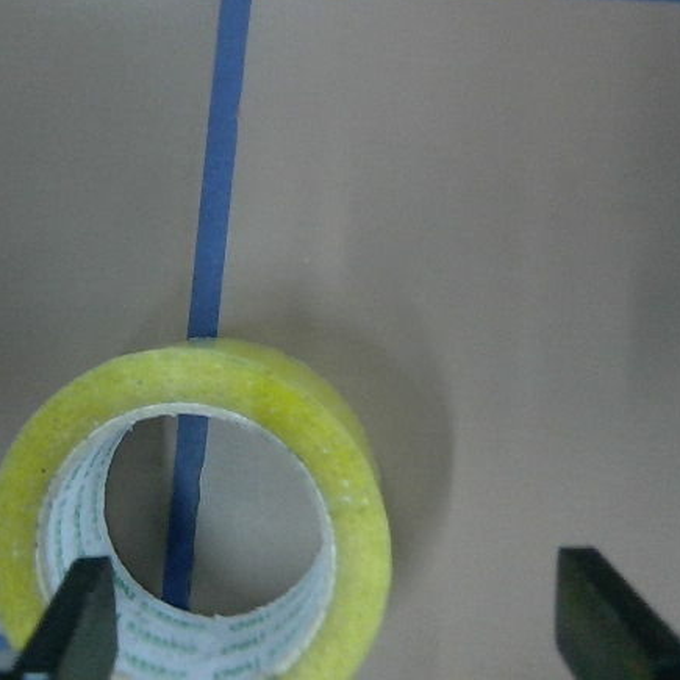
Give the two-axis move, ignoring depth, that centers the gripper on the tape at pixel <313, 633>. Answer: Left by 0.3cm and down by 3.1cm
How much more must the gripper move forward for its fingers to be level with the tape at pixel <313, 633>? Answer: 2.7cm
